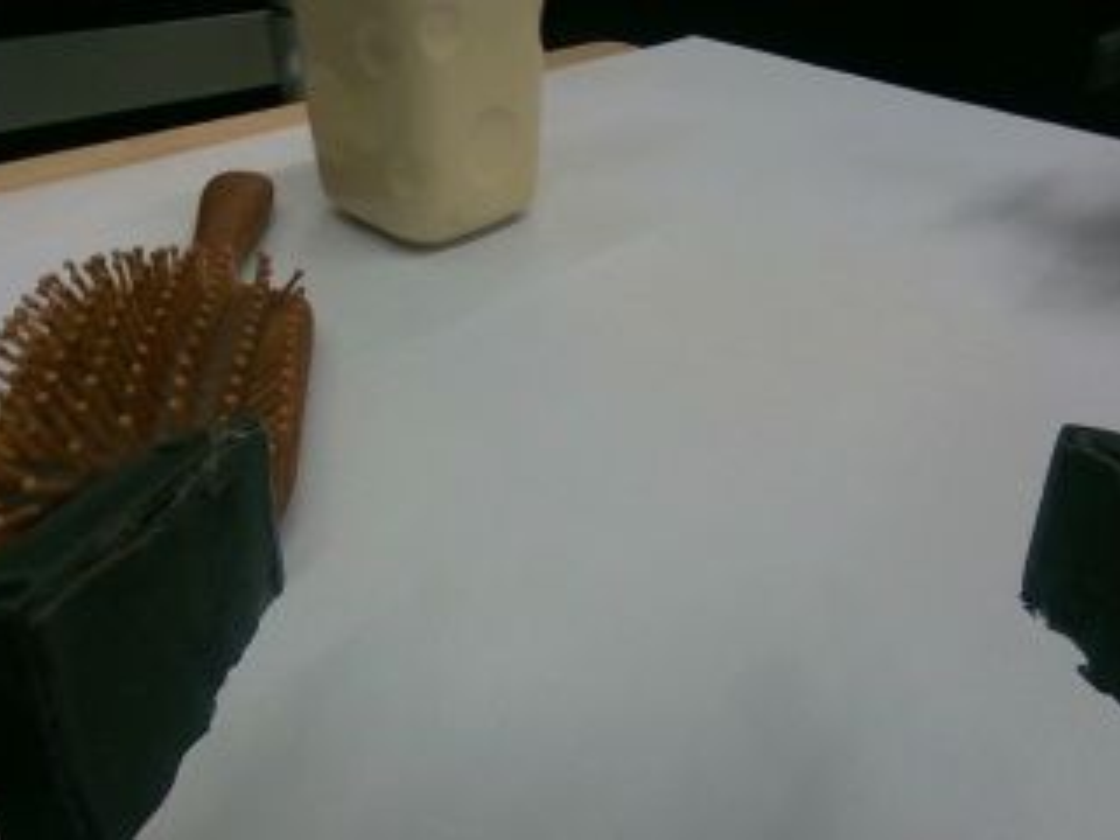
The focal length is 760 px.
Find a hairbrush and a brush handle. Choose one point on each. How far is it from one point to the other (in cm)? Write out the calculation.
Hairbrush: pixel (152, 348), depth: about 21.0 cm
Brush handle: pixel (239, 194), depth: about 32.9 cm
Offset in the image plane: about 8.4 cm
Depth offset = 32.9 - 21.0 = 11.9 cm
Straight-line distance = sqrt(offset in the image plane^2 + depth offset^2) = sqrt(8.4^2 + 11.9^2) = 14.6 cm
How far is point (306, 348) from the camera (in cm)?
24.6
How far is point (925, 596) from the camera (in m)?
0.20
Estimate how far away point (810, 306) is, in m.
0.32
